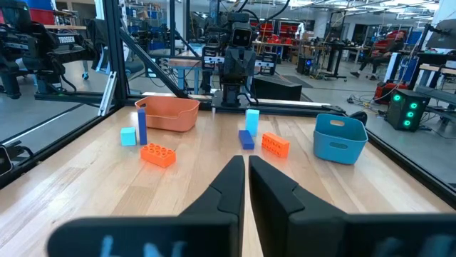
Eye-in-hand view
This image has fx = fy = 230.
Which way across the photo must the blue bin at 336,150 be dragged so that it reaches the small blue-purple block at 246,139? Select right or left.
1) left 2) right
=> 1
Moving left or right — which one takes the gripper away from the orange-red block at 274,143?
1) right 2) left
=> 2
